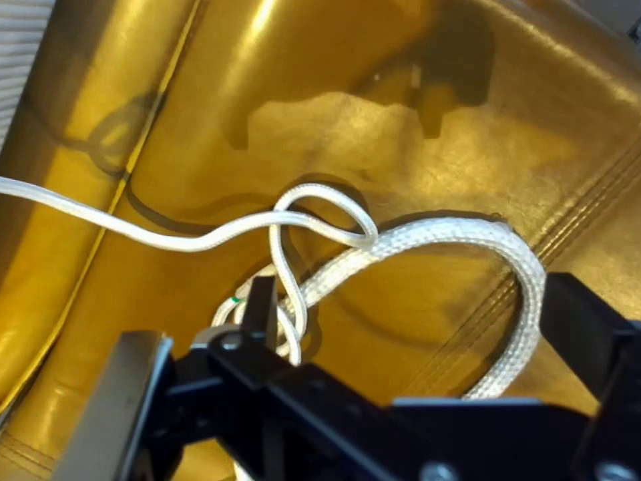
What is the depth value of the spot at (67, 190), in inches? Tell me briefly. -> The spot at (67, 190) has a depth from the camera of 11.0 in.
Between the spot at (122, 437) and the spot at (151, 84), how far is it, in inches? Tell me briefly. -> Measured point to point, the spot at (151, 84) and the spot at (122, 437) are 8.3 in apart.
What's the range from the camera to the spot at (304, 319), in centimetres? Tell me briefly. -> The spot at (304, 319) appears at a camera distance of 28.5 cm.
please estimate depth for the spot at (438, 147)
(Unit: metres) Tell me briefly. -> From the lens, the spot at (438, 147) is about 0.251 m away.
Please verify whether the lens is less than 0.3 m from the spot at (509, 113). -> Yes.
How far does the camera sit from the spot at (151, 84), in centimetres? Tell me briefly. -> Relative to the camera, the spot at (151, 84) sits at a depth of 25.2 cm.
